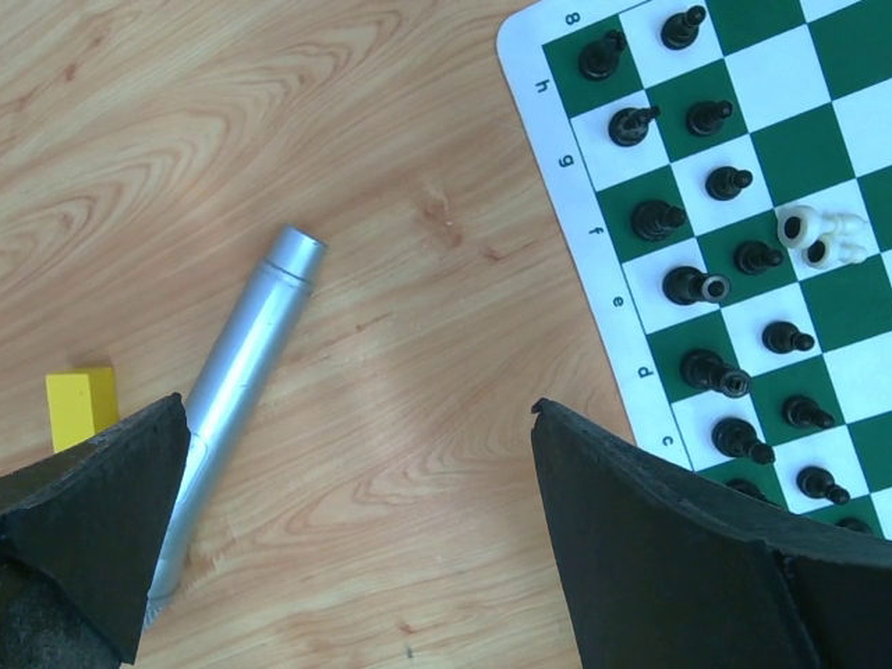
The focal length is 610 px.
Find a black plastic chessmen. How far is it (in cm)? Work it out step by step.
Pixel: (708, 375)
Endpoints: (682, 363), (750, 382)
Apparent size = √((750 - 682)² + (382 - 363)²) = 71 px
Actual size ≈ 3.2 cm
Depth = focal length · actual size / apparent size = 610 · 3.2 / 71 = 27.5 cm
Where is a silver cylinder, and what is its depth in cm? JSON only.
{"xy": [244, 354], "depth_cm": 29.3}
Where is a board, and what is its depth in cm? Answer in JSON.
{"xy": [824, 66], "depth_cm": 27.2}
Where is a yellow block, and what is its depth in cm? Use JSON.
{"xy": [81, 389], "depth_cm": 31.0}
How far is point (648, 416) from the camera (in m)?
0.30
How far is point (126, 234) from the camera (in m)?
0.32
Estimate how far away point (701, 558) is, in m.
0.08
